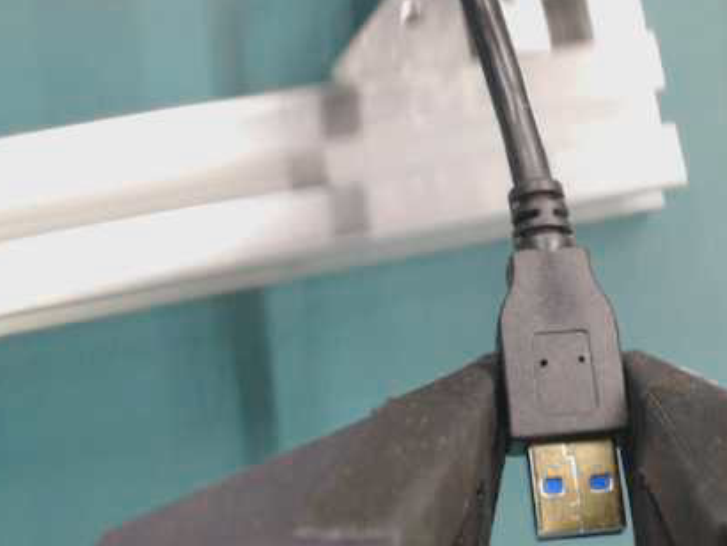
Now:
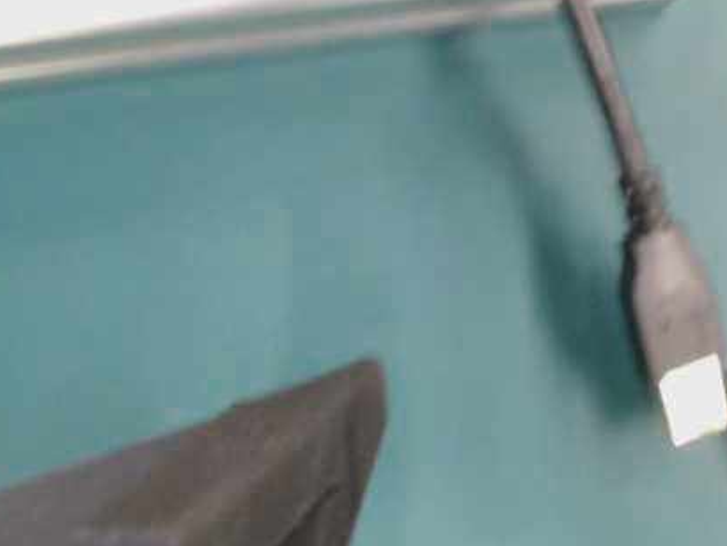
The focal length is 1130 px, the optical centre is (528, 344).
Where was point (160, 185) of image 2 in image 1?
[157, 419]
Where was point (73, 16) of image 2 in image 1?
[63, 282]
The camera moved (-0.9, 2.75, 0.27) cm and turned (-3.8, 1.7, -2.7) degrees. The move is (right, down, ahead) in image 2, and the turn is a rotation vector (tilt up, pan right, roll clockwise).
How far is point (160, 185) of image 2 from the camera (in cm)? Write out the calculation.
Match in image 1: (157, 419)
Lens distortion: small
Without the rotation = (157, 419) rotated by (3.8, -1.7, 2.7) degrees = (119, 326)
Shift in y = 326 - 185 = 141 px
Pixels from centre = 326 - 344 = -18 px
Depth = (focal length * move down - pixels from centre * move ahead) / shift = (1130 * 2.75 - (-18) * 0.27) / 141 = (3107.5 - (-4.86)) / 141 = 3112.36 / 141 = 22.1 cm
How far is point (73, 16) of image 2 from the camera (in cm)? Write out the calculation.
Match in image 1: (63, 282)
Lens distortion: small
Without the rotation = (63, 282) rotated by (3.8, -1.7, 2.7) degrees = (25, 182)
Shift in y = 182 - 16 = 166 px
Pixels from centre = 182 - 344 = -162 px
Depth = (focal length * move down - pixels from centre * move ahead) / shift = (1130 * 2.75 - (-162) * 0.27) / 166 = (3107.5 - (-43.74)) / 166 = 3151.24 / 166 = 19.0 cm
